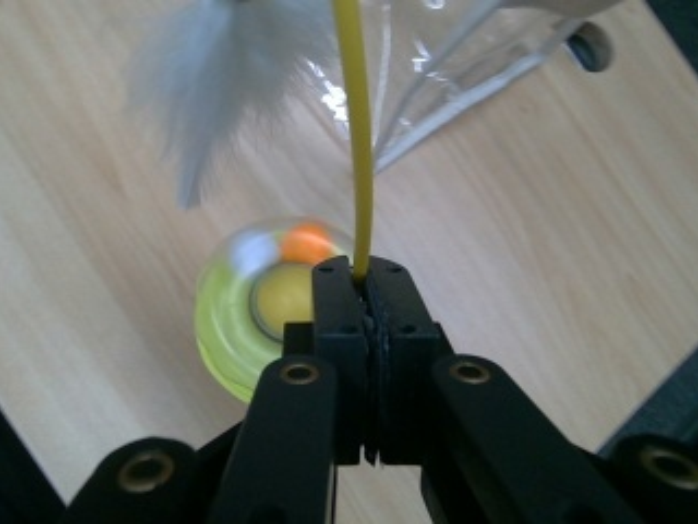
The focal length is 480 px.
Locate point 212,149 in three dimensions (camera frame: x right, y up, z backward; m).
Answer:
(-0.091, 0.075, -0.311)

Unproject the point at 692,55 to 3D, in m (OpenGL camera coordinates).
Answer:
(0.966, 0.582, -1.396)

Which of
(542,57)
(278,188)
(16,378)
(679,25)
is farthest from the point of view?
(679,25)

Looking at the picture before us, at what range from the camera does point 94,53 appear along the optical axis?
0.298 m

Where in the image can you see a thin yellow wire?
(356, 121)

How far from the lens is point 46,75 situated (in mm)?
288

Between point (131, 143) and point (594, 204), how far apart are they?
351mm

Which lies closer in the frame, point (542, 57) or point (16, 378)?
point (16, 378)

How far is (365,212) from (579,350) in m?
0.322

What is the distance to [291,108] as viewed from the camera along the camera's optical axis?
0.332 m

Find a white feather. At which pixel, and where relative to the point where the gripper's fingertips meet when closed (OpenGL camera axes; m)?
(212,84), offset (-0.095, 0.128, -0.205)

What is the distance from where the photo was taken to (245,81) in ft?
1.066

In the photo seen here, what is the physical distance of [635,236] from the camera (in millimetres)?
400

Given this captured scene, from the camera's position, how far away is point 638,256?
39.7 centimetres

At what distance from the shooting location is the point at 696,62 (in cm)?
139.6

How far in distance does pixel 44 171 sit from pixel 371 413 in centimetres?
28.3

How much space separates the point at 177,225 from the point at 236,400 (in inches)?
4.56

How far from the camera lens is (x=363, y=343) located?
82 millimetres

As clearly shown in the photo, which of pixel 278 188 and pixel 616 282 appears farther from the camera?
pixel 616 282
